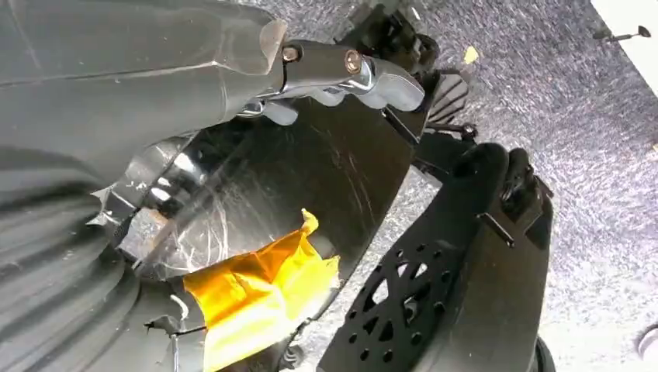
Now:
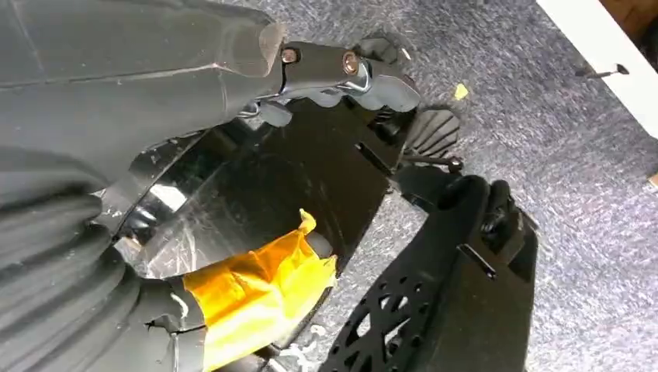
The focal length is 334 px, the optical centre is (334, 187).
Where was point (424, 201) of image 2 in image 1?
[437, 168]
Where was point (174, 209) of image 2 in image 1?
[201, 181]
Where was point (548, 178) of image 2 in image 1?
[553, 145]
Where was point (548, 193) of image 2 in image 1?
[551, 160]
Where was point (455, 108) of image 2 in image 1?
[464, 72]
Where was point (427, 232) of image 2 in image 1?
[442, 201]
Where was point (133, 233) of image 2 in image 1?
[158, 206]
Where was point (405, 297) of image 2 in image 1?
[424, 265]
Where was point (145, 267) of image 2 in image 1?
[175, 241]
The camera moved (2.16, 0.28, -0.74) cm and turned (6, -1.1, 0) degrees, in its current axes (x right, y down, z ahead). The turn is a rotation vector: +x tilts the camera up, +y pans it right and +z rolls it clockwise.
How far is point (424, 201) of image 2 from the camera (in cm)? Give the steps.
Same point in image 1: (437, 168)
Lens distortion: small
Without the rotation = (437, 168) rotated by (-6, 1.1, 0) degrees = (444, 203)
Parallax in x = 444 - 424 = 20 px
Pixels from centre = 444 - 334 = 110 px
Depth = (focal length × move right - pixels from centre × move ahead) / parallax = (334 × 2.16 - 110 × (-0.74)) / 20 = (721.44 - (-81.4)) / 20 = 802.84 / 20 = 40.1 cm
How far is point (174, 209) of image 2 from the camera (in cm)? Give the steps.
Same point in image 1: (201, 181)
Lens distortion: small
Without the rotation = (201, 181) rotated by (-6, 1.1, 0) degrees = (208, 216)
Parallax in x = 208 - 174 = 34 px
Pixels from centre = 208 - 334 = -126 px
Depth = (focal length × move right - pixels from centre × move ahead) / parallax = (334 × 2.16 - (-126) × (-0.74)) / 34 = (721.44 - 93.24) / 34 = 628.2 / 34 = 18.5 cm
